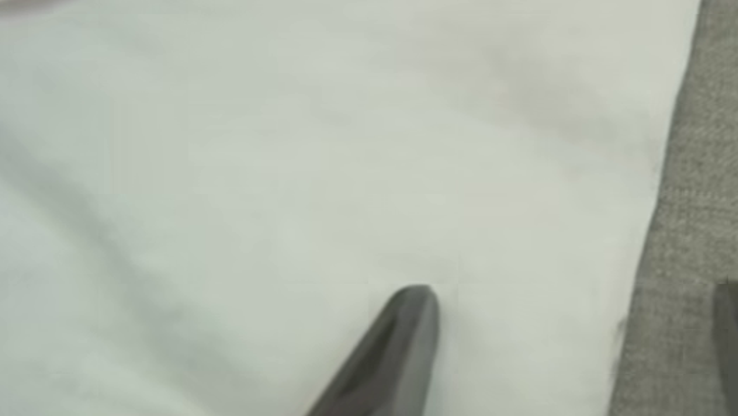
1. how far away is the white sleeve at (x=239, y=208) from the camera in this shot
~4.4 inches
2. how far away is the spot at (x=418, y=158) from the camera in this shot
~4.3 inches
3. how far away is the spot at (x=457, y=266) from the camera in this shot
~4.1 inches
